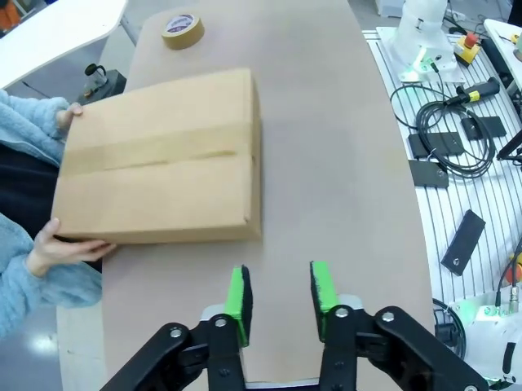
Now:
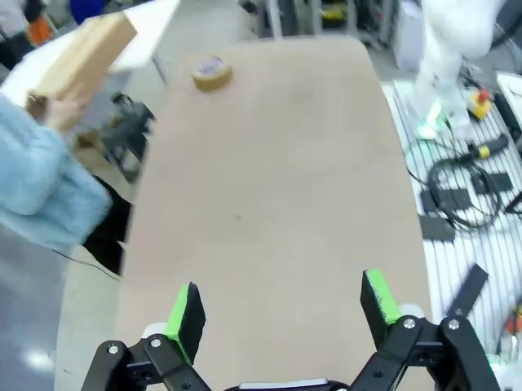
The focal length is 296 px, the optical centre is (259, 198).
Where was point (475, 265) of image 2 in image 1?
[469, 212]
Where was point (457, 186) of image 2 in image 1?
[447, 130]
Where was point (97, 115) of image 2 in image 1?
[73, 88]
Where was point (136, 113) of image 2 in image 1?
[109, 80]
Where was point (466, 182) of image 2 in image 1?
[457, 126]
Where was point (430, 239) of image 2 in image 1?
[422, 186]
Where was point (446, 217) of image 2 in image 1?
[437, 162]
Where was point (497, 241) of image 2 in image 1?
[492, 187]
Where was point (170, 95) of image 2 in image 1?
[141, 57]
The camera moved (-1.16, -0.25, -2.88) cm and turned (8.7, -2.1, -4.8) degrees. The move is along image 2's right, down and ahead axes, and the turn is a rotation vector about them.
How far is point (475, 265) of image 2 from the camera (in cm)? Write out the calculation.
Match in image 1: (469, 212)
Lens distortion: too large to triangulate
Estimated depth ≈ 57.3 cm
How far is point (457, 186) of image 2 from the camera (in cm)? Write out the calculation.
Match in image 1: (447, 130)
Lens distortion: too large to triangulate
Estimated depth ≈ 68.4 cm
